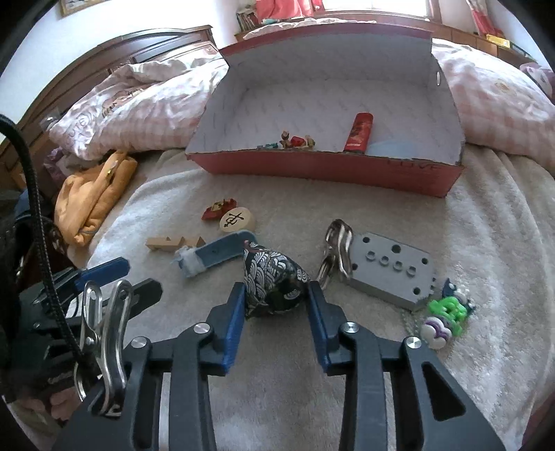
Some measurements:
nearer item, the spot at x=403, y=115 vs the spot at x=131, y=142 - the spot at x=403, y=115
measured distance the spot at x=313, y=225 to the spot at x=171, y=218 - 17cm
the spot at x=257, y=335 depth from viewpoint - 13cm
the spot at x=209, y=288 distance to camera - 16cm
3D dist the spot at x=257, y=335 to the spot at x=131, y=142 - 50cm
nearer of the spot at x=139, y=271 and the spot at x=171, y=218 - the spot at x=139, y=271
